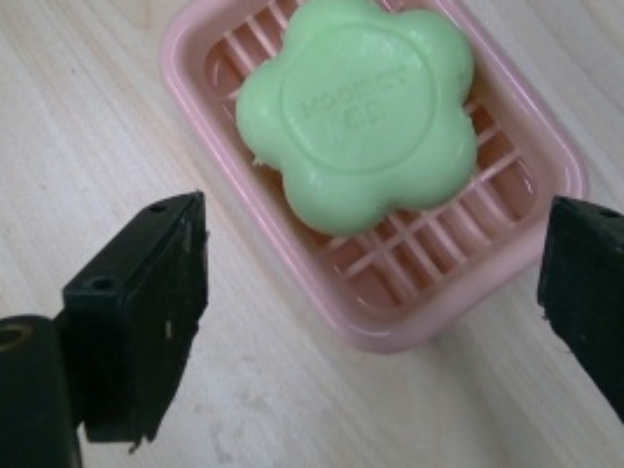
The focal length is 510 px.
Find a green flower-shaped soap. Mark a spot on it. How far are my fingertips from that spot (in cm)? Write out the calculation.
Where the fingertips would meet: at (364, 216), depth: about 11.2 cm
Green flower-shaped soap: at (361, 106), depth: about 12.7 cm
Forward = object depth - fingertip depth = 12.7 - 11.2 = 1.5 cm
Right of the fingertips: about 0.0 cm
Down from the fingertips: about -2.6 cm
Total distance = sqrt(forward^2 + right^2 + down^2) = sqrt(1.5^2 + 0.0^2 + (-2.6)^2) = 3.0 cm
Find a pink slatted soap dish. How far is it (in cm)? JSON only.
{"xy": [216, 22], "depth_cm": 15.8}
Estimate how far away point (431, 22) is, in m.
0.130
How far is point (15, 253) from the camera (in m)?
0.188
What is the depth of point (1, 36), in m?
0.201
